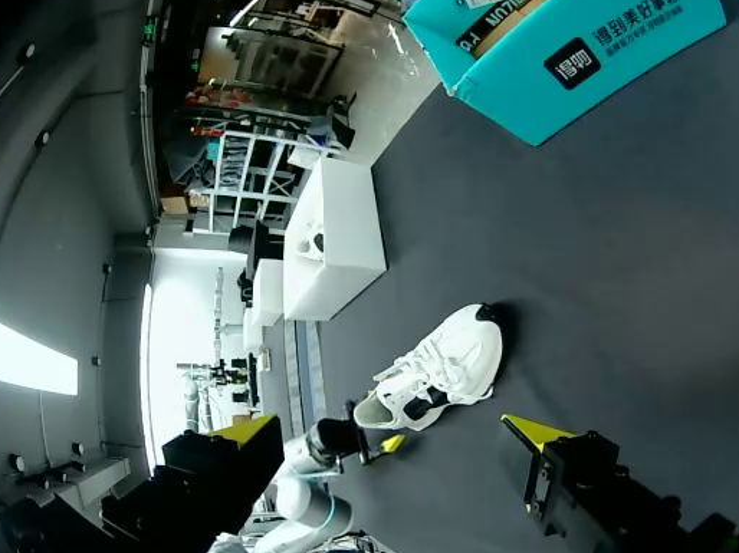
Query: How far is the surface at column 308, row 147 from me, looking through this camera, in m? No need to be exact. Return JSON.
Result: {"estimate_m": 3.26}
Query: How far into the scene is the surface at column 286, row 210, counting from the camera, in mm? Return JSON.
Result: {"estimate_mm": 4861}
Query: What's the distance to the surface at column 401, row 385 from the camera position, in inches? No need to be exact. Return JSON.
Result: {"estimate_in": 16}
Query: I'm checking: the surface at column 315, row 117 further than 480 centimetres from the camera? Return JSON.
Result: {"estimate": false}
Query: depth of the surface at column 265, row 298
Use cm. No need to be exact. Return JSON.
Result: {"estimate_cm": 158}
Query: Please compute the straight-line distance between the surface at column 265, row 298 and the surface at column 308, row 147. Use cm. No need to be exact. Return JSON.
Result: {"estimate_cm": 235}
